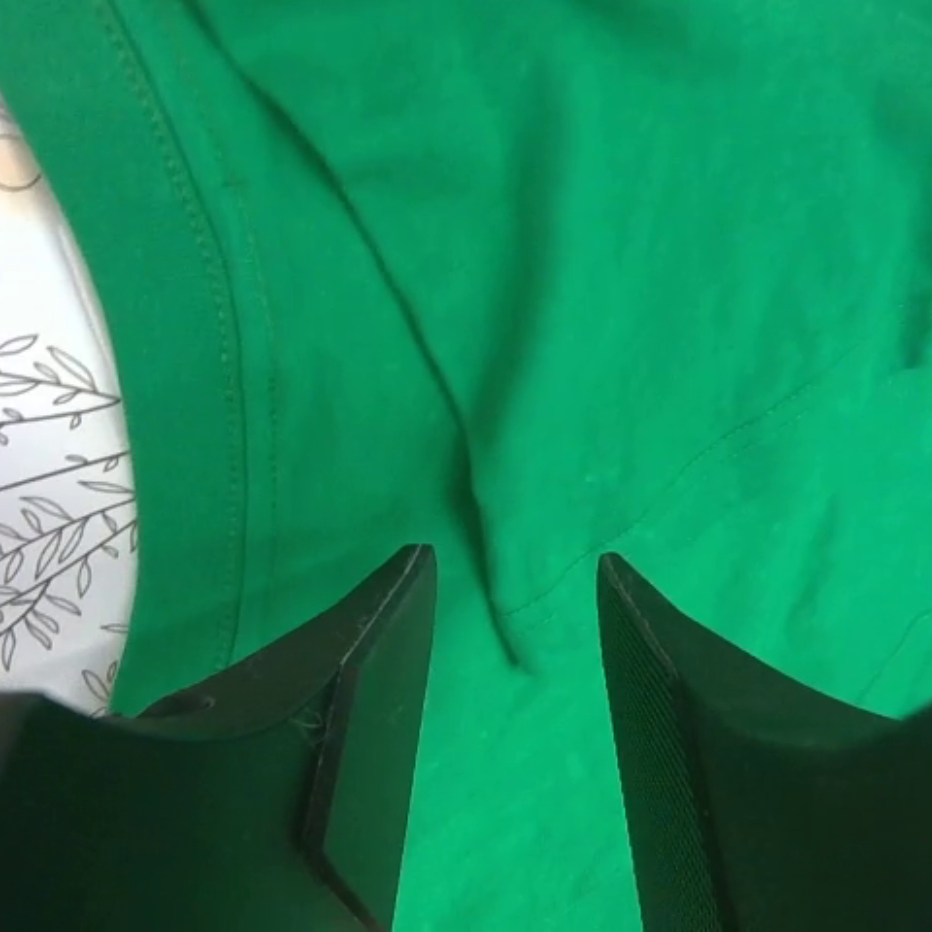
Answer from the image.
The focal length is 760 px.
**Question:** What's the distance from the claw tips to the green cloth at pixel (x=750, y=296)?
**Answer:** About 9.9 centimeters

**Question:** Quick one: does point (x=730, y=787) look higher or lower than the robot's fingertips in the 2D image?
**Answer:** Lower

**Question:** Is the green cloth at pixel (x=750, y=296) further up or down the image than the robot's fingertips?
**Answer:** Up

